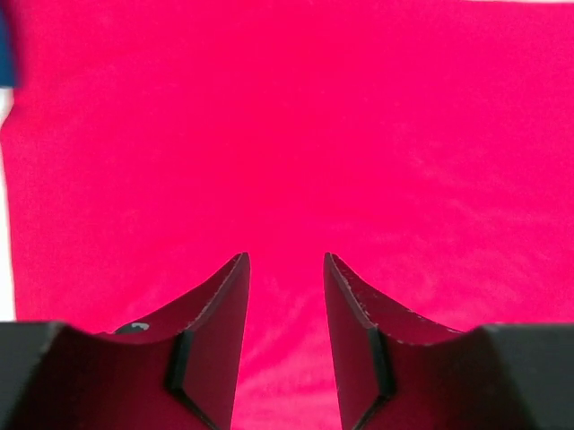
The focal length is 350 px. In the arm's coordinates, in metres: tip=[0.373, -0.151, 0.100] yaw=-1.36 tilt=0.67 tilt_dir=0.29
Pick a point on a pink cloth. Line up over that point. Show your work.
Pink cloth: at (391, 134)
Going straight down, the gripper lands at: (295, 218)
Offset right in the picture ≈ 0.060 m
Offset up in the picture ≈ 0.054 m
Picture right, in the arm's axes = (cos(yaw), sin(yaw)) = (cos(-1.36), sin(-1.36)) = (0.209, -0.978)
Picture up, in the arm's axes = (-sin(yaw), cos(yaw)) = (0.978, 0.209)
Move = offset right × picture right + offset up × picture up = 0.060 × (0.209, -0.978) + 0.054 × (0.978, 0.209) = (0.065, -0.047) m
Target = tip + move = (0.373, -0.151) + (0.065, -0.047) = (0.438, -0.198) m
Distance to move = √(0.065² + (-0.047)²) = 0.080 m
Lined up already (within 0.02 m)? 0.080 ≥ 0.02, so no
